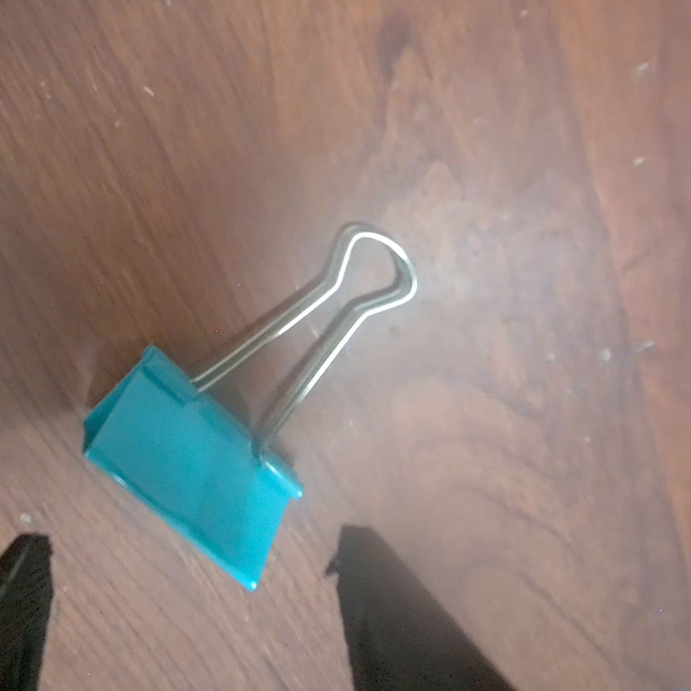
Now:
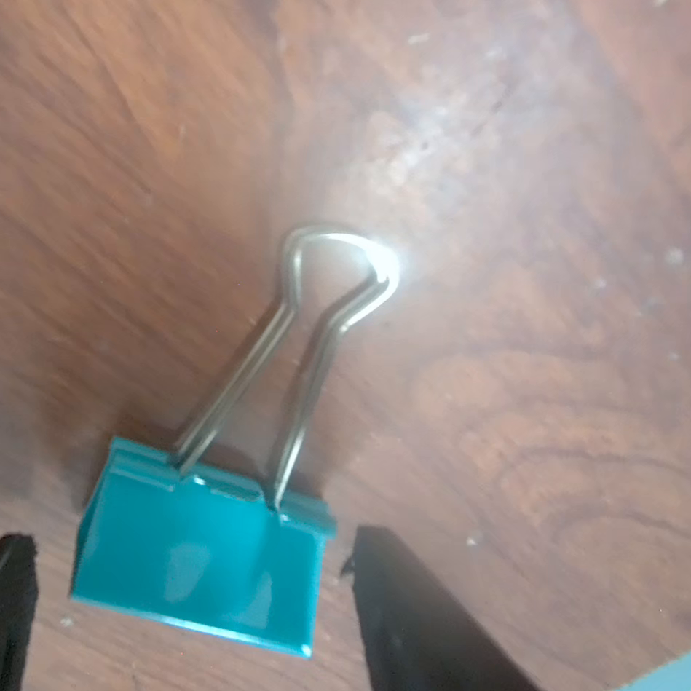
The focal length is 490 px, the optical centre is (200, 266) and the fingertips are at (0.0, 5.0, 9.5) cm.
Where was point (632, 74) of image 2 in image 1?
[608, 206]
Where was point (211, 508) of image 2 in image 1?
[209, 434]
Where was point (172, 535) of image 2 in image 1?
[172, 442]
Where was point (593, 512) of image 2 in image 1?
[495, 563]
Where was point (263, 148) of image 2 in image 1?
[353, 155]
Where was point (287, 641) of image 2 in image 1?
[239, 569]
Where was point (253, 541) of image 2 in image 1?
[233, 475]
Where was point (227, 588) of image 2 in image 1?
[203, 505]
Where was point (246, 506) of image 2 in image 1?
[236, 444]
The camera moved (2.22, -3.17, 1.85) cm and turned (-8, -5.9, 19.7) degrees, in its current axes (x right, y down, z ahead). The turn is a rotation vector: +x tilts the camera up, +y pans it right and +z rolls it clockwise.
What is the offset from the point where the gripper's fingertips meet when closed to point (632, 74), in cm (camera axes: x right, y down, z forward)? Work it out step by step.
Match in image 1: (608, 206)
Lens distortion: small
Corrected for the turn = (608, 206) rotated by (8, 5.9, -19.7) degrees = (660, -40)
Disparity in y = -40 - 74 = -114 px
Pixels from centre = -40 - 266 = -306 px
Depth = (focal length * move down - pixels from centre * move ahead) / disparity = (490 * (-3.17) - (-306) * 1.85) / (-114) = (-1553.3 - (-566.1)) / (-114) = -987.2 / (-114) = 8.7 cm
Right of the camera: about 7.7 cm
Down from the camera: about -3.2 cm
Offset = (right, down, depth) - fingertips = (7.7, -3.2, 8.7) - (0.0, 5.0, 9.5) = (7.7, -8.2, -0.8) cm
Would the fingertips close on that exact spot? no
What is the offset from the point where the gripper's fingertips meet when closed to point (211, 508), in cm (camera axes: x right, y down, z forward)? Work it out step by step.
Match in image 1: (209, 434)
Lens distortion: small
Corrected for the turn = (209, 434) rotated by (8, 5.9, -19.7) degrees = (301, 343)
Disparity in y = 343 - 508 = -165 px
Pixels from centre = 343 - 266 = 77 px
Depth = (focal length * move down - pixels from centre * move ahead) / disparity = (490 * (-3.17) - 77 * 1.85) / (-165) = (-1553.3 - 142.45) / (-165) = -1695.75 / (-165) = 10.3 cm
Right of the camera: about 0.2 cm
Down from the camera: about 4.7 cm
Offset = (right, down, depth) - fingertips = (0.2, 4.7, 10.3) - (0.0, 5.0, 9.5) = (0.2, -0.3, 0.8) cm
Would the fingertips close on that exact spot? maybe
